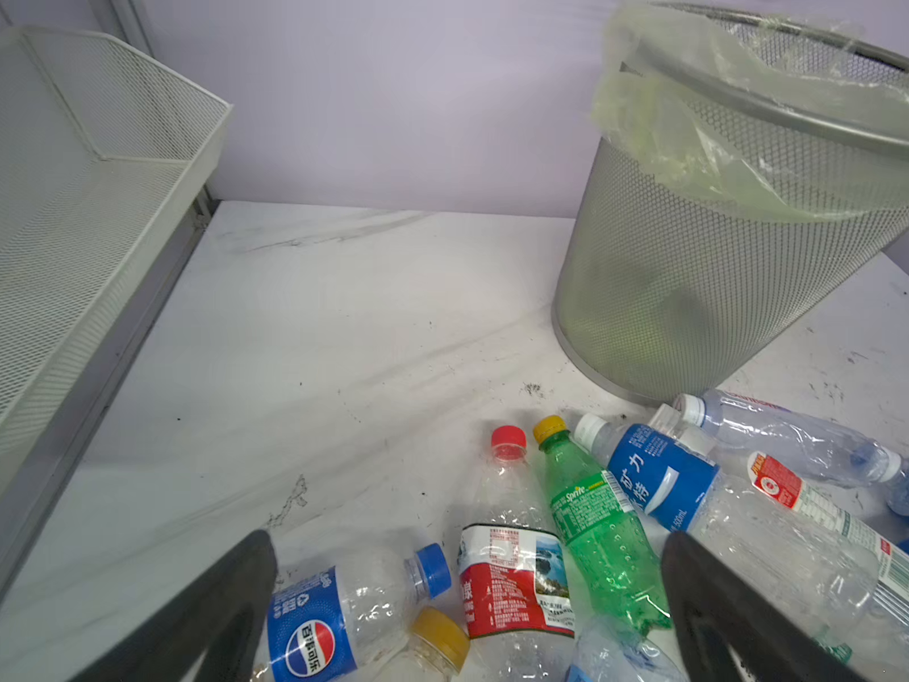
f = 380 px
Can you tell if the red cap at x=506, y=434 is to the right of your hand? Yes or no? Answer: Yes
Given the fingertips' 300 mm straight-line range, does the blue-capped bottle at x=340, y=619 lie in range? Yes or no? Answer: Yes
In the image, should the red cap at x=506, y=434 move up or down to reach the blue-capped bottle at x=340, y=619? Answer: Down
